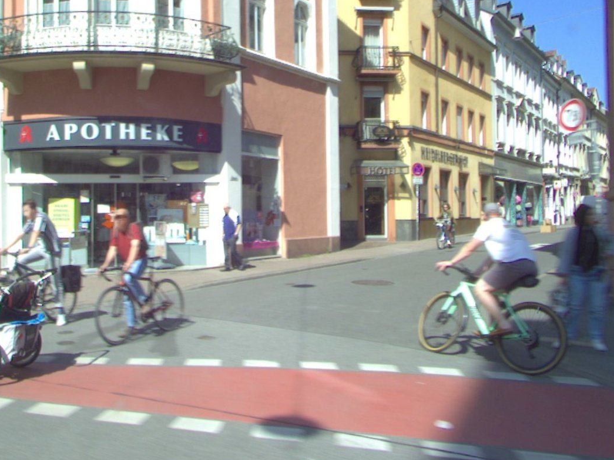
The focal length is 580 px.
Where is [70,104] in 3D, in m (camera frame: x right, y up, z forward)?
(-5.73, 2.94, 13.21)

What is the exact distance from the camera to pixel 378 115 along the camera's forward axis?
29901mm

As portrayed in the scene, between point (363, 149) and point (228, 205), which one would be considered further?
point (363, 149)

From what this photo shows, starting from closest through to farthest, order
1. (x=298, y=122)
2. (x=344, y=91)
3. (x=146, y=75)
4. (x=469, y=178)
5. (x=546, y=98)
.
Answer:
(x=146, y=75), (x=298, y=122), (x=344, y=91), (x=469, y=178), (x=546, y=98)

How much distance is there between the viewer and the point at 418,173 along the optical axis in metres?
26.2

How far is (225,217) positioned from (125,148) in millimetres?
3050

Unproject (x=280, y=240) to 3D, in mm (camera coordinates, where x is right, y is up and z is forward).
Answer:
(-851, -330, 17847)

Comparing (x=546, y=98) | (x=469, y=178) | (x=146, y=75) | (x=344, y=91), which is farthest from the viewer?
(x=546, y=98)

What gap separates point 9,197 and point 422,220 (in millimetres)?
18324

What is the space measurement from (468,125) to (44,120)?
81.5 feet

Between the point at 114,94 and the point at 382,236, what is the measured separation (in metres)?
15.3

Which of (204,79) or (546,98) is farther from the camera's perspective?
(546,98)

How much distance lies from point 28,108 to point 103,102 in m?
1.96

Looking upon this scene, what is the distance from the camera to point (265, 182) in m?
18.1

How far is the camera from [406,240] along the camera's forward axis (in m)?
26.1

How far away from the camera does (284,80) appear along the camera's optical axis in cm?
1776

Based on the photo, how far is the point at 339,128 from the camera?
20.6 m

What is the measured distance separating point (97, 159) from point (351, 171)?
1204 centimetres

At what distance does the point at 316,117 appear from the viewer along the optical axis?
19471 mm

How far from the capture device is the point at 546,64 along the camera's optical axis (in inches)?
1975

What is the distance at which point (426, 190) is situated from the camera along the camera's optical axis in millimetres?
28201

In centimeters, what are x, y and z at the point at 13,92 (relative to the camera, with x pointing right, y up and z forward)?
(-727, 327, 1323)

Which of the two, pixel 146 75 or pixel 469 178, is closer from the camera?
pixel 146 75
